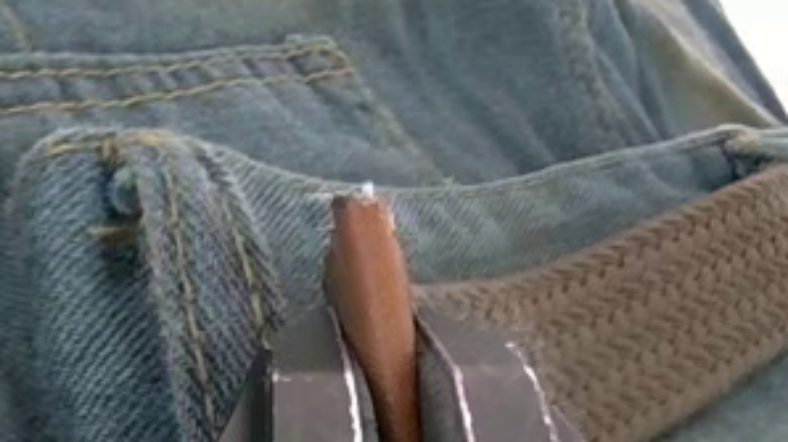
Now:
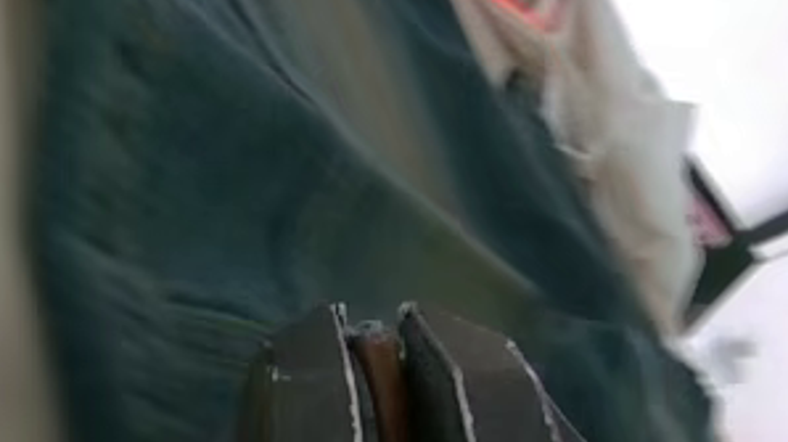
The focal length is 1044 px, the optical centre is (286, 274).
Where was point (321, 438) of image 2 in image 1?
on the gripper
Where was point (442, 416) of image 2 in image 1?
on the gripper
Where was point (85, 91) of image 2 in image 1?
out of view
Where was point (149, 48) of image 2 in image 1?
out of view
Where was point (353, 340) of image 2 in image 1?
on the gripper
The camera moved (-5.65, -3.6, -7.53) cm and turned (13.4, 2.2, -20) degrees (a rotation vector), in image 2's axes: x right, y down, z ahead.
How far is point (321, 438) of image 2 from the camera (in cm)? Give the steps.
Same point in image 1: it moves with the camera, so can't triangulate
Estimated depth ≈ 7.0 cm
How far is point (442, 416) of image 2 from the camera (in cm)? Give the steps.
Same point in image 1: it moves with the camera, so can't triangulate
Estimated depth ≈ 7.4 cm
